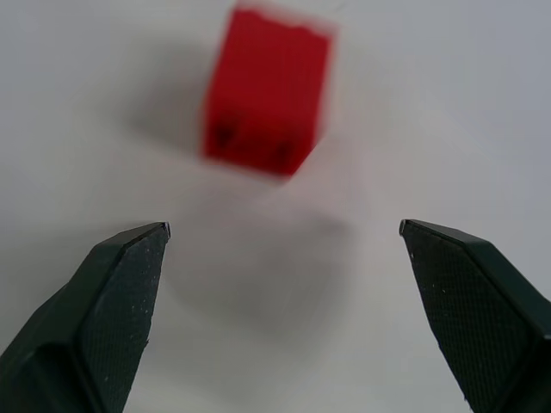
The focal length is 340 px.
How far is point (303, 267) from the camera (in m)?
0.119
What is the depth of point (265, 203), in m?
0.125
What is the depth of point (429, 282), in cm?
8.6
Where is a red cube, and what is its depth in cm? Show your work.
Position in the image: (268, 91)
Endpoints: (212, 76), (324, 108)
Apparent size = sqrt((324 - 212)^2 + (108 - 76)^2) = 116 px
Actual size: about 3.4 cm
Distance = focal length * actual size / apparent size = 340 * 3.4 / 116 = 10.0 cm
